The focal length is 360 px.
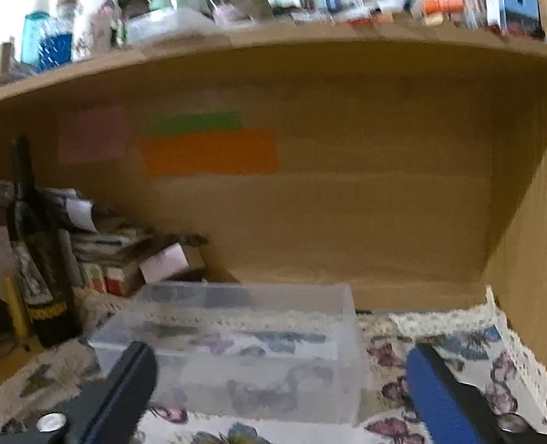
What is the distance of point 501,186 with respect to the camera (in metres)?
0.423

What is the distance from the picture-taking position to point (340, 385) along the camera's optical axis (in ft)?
0.909

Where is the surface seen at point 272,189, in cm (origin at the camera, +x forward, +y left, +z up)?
(51.9, 0.2, 4.6)

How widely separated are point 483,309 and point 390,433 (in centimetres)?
24.7

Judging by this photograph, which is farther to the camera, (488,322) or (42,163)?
(42,163)

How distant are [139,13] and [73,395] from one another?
0.498m

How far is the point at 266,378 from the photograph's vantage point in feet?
0.937

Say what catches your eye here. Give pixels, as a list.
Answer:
- clear box (242, 347)

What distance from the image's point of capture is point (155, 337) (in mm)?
448

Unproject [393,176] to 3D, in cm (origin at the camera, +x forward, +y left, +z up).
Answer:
(48.7, -16.6, 6.5)

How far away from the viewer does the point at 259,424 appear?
0.293m

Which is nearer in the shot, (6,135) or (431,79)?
(431,79)

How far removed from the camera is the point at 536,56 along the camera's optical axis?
23.6cm

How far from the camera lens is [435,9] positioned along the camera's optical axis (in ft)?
0.899

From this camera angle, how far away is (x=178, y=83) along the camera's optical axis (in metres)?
0.439

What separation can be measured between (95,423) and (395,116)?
1.609 feet

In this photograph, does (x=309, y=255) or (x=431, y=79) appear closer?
(x=431, y=79)

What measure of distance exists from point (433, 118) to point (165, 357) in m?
0.443
